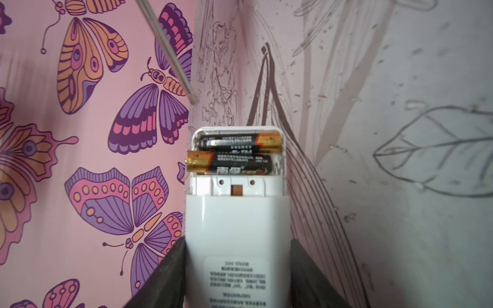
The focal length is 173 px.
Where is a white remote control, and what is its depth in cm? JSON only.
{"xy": [236, 226], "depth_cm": 8.3}
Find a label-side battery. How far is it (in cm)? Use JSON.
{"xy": [229, 165], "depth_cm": 8.9}
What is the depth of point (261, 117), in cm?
15.6
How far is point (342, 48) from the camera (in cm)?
9.5
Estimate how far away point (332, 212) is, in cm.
9.3
